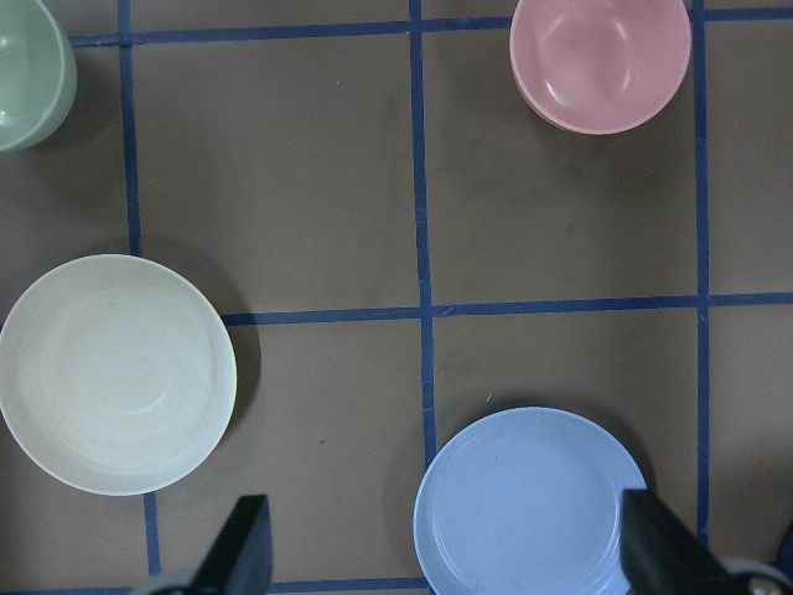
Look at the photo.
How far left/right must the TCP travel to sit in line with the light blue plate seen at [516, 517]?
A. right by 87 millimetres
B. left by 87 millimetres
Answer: A
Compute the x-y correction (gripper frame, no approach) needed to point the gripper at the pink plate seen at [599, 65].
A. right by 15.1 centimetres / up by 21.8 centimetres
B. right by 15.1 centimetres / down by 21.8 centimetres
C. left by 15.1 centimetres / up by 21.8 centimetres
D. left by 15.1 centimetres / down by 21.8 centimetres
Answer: A
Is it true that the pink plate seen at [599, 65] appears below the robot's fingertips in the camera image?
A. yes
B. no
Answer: B
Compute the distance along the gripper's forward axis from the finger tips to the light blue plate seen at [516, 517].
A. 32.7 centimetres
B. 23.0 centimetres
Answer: A
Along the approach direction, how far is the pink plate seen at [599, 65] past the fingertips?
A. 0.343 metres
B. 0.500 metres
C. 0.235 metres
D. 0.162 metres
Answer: A
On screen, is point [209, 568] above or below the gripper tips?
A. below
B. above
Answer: A
